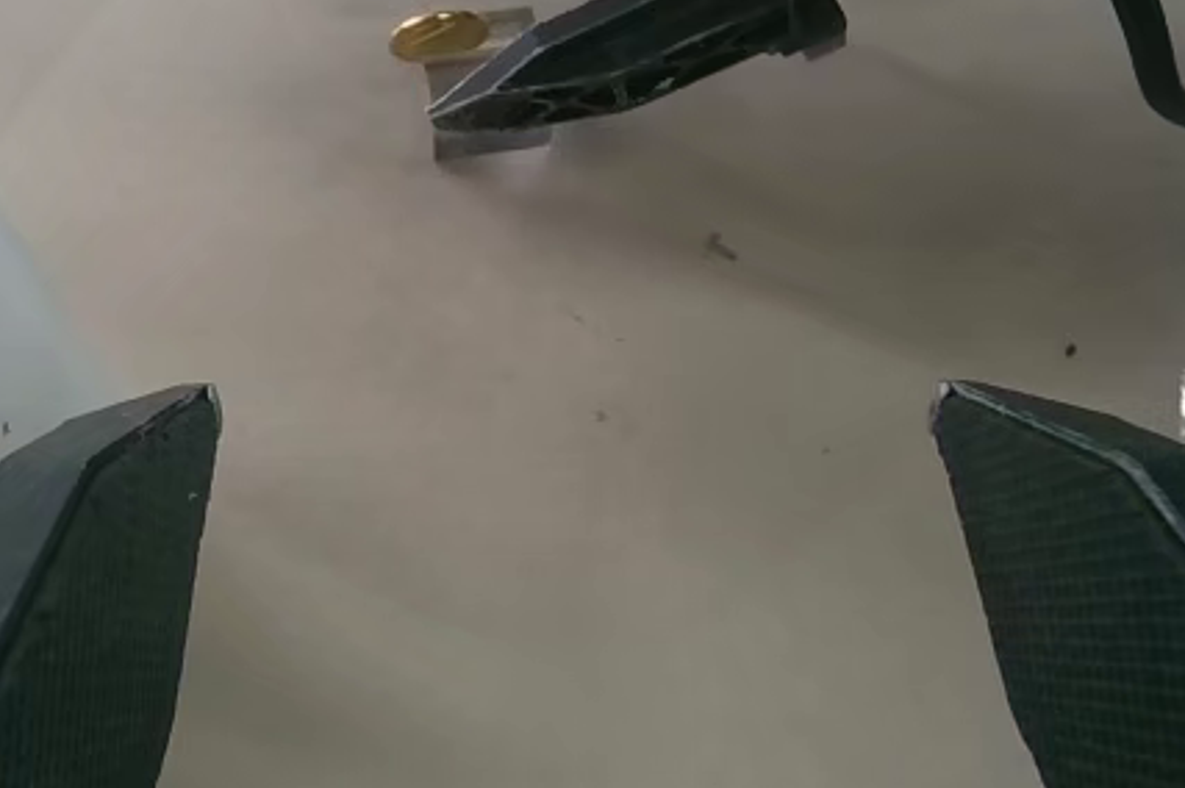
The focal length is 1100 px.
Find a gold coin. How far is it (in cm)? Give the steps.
Pixel: (425, 37)
Endpoints: (393, 44), (486, 26)
Size in the image = sqrt((486 - 393)**2 + (44 - 26)**2) = 95 px
Real size ~ 2.3 cm
Depth = focal length * real size / size in the image = 1100 * 2.3 / 95 = 26.6 cm
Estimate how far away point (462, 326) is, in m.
0.234
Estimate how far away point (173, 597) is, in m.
0.089
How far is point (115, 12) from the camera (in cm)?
27.7
